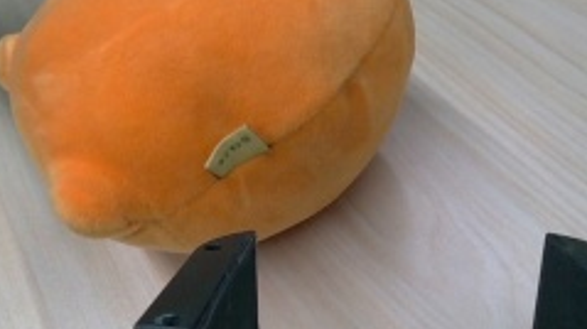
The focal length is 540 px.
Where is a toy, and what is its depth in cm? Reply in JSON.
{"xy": [202, 67], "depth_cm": 14.6}
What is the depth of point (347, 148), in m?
0.174
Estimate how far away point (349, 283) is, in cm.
20.4
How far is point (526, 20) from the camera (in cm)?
28.5
